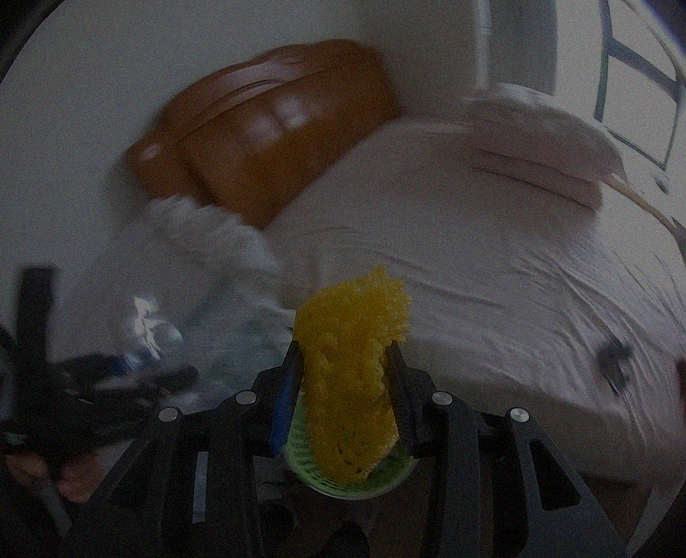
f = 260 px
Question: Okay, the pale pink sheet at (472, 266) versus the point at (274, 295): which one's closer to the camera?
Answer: the point at (274, 295)

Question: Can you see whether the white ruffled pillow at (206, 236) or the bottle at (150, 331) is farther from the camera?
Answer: the white ruffled pillow

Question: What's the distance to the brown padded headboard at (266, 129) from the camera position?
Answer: 780 mm

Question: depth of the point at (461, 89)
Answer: 1127 mm

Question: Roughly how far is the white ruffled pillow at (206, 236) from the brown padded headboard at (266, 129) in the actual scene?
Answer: 600 mm

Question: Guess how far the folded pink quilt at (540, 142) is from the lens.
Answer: 654 mm

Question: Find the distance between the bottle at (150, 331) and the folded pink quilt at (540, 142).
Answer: 1203 mm

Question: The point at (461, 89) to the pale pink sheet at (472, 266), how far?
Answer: 1241 mm

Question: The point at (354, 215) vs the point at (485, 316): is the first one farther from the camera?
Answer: yes

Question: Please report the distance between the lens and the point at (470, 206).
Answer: 803 mm

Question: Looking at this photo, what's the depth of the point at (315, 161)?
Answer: 1007 mm

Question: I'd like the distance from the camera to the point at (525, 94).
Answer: 678 mm

